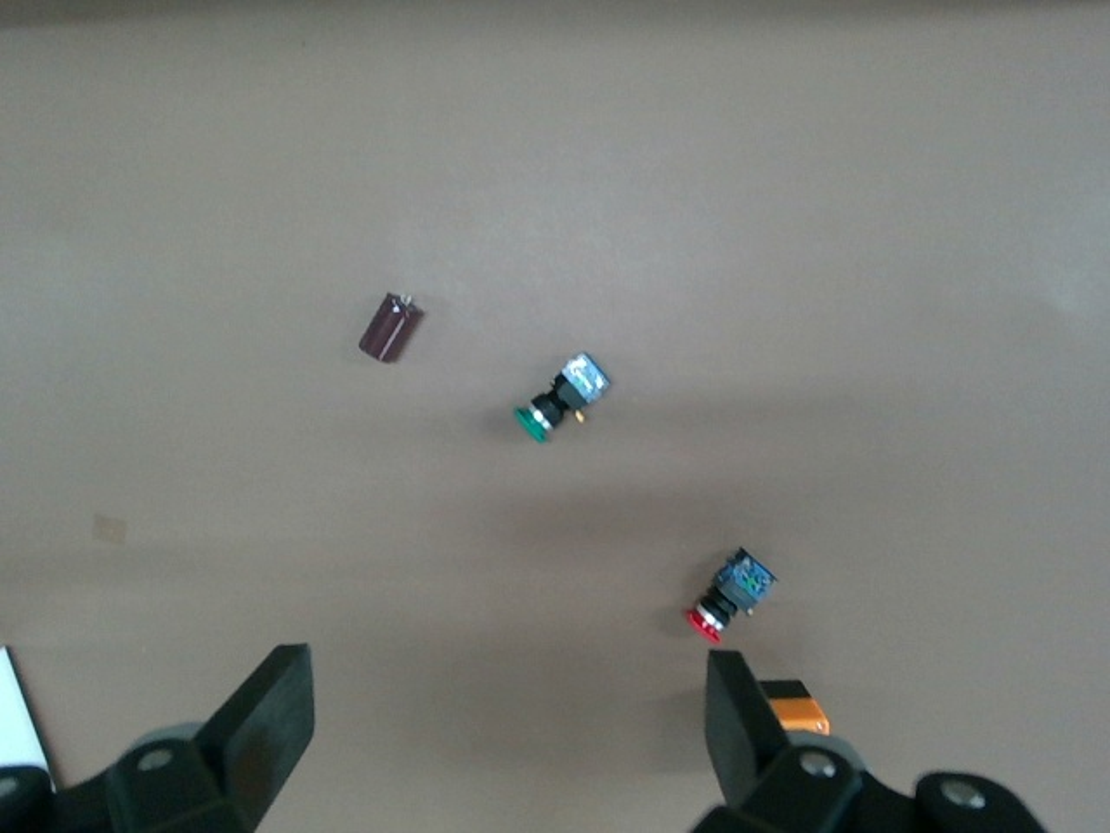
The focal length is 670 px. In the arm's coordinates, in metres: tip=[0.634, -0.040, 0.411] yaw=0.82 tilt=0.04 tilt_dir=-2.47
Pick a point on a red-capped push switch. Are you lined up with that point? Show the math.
Red-capped push switch: pixel (729, 596)
Spot straight below the gripper: (559, 435)
Gap right in the picture ~ 0.141 m
Gap up in the picture ~ -0.135 m
Picture right, in the arm's axes = (cos(yaw), sin(yaw)) = (cos(0.82), sin(0.82)) = (0.682, 0.731)
Picture up, in the arm's axes = (-sin(yaw), cos(yaw)) = (-0.731, 0.682)
Move = gap right * picture right + gap up * picture up = 0.141 * (0.682, 0.731) + (-0.135) * (-0.731, 0.682) = (0.195, 0.011) m
Target = tip + move = (0.634, -0.040) + (0.195, 0.011) = (0.829, -0.029) m
Distance to move = sqrt(0.195**2 + 0.011**2) = 0.195 m
Lined up (within 0.02 m)? 0.195 >= 0.02, so no
